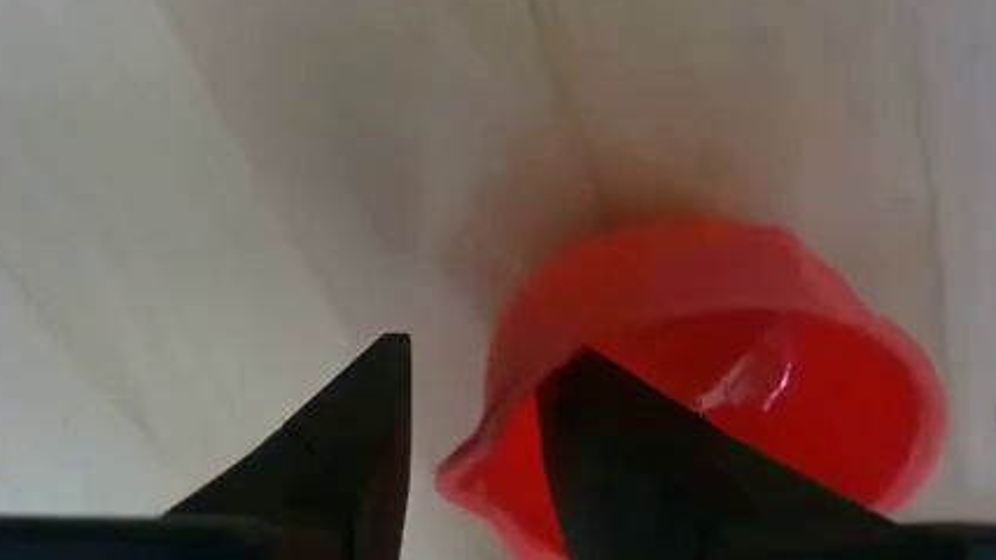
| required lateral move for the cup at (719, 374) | right |
